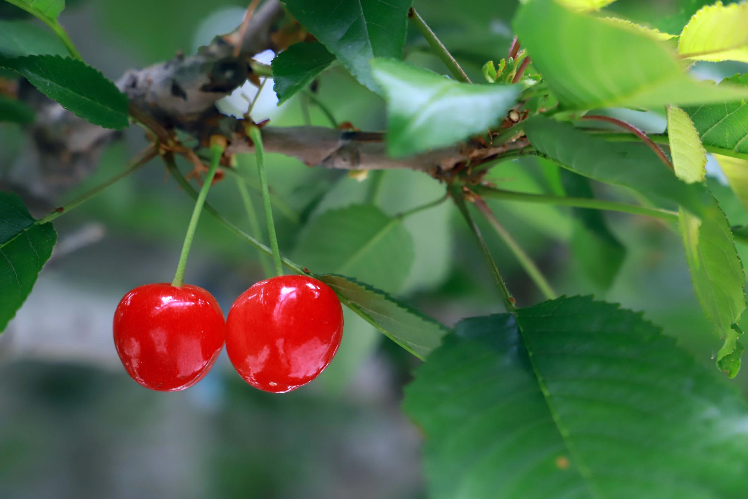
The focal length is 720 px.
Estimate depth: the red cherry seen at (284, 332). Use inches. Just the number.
5
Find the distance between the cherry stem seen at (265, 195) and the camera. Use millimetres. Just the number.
141
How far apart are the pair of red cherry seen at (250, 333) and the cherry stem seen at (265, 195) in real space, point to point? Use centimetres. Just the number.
3
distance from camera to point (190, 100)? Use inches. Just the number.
7
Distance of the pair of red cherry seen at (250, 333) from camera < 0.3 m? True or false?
true
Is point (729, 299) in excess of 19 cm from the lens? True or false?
false
